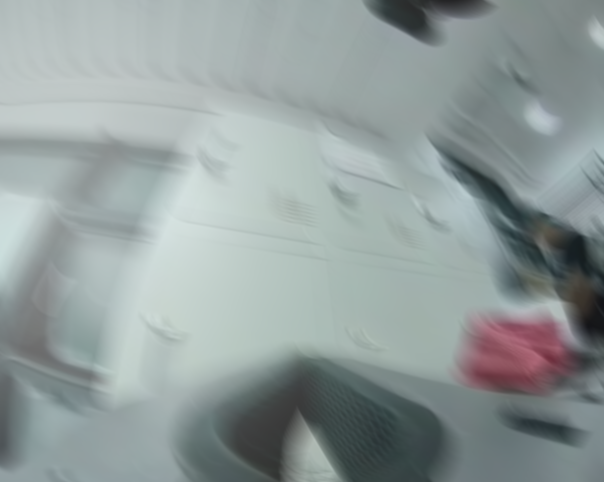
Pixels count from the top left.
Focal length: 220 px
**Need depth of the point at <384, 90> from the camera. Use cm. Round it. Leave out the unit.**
146

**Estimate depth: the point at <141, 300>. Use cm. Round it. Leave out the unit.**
26

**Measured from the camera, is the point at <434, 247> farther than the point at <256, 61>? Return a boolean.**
False

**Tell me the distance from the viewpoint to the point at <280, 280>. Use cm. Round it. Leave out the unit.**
35

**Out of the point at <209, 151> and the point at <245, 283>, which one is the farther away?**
point at <209, 151>

